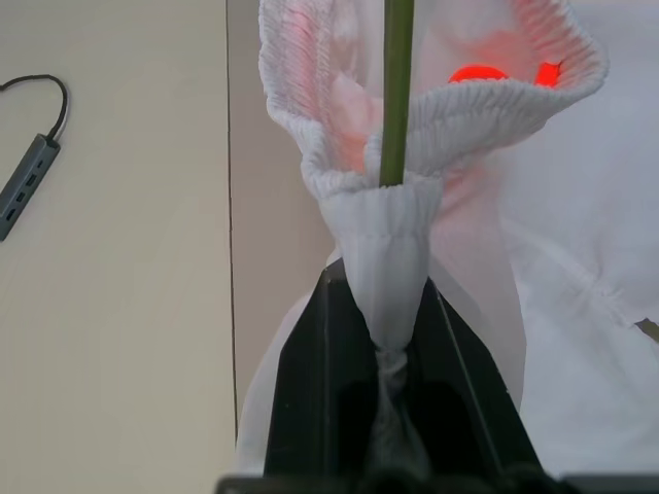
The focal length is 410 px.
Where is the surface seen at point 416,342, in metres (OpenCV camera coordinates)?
(0.014, 0.015, 0.063)

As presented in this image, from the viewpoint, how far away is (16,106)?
0.439 m

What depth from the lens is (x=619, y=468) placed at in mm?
166

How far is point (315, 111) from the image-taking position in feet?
0.339

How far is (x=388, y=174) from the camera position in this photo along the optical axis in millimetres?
64

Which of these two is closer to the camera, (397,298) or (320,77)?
(397,298)

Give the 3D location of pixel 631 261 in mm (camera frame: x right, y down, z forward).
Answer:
(134, 6, 177)

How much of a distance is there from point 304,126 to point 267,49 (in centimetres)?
3.5

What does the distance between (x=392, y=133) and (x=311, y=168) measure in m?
0.017

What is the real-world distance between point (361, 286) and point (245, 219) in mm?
225

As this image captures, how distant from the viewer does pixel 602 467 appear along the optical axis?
0.554 ft

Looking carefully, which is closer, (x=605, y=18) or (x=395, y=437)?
(x=395, y=437)

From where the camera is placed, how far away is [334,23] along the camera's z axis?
12.5cm

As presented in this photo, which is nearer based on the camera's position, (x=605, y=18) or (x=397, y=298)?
(x=397, y=298)

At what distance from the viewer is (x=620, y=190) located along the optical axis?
0.186 metres

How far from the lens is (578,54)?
9.5 centimetres

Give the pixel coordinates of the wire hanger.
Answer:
(396, 93)

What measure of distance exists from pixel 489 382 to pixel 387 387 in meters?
0.016
